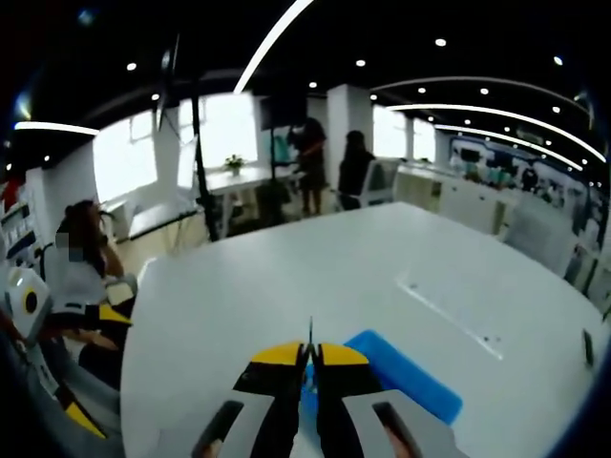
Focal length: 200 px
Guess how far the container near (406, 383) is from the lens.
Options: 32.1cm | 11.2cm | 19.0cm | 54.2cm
19.0cm
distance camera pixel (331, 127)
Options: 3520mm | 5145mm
3520mm
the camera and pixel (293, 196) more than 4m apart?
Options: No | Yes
No
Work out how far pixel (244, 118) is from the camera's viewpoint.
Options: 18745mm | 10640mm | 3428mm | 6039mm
3428mm
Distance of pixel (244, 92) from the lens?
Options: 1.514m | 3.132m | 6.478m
3.132m
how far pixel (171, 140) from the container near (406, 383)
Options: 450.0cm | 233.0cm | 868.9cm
450.0cm
